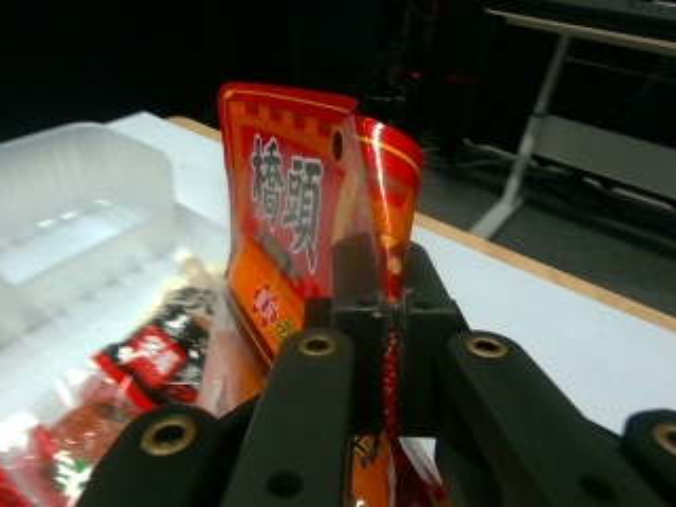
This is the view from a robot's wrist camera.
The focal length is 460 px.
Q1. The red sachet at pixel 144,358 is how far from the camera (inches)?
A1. Around 12.4in

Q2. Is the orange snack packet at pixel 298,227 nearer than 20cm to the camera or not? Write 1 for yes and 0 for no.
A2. 1

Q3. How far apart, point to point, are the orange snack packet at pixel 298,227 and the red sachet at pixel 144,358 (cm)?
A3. Around 22.4cm

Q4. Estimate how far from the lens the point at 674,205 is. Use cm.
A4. Around 190.6cm

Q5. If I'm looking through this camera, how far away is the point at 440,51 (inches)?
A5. Around 79.2in

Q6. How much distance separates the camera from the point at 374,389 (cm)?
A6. Around 8.2cm

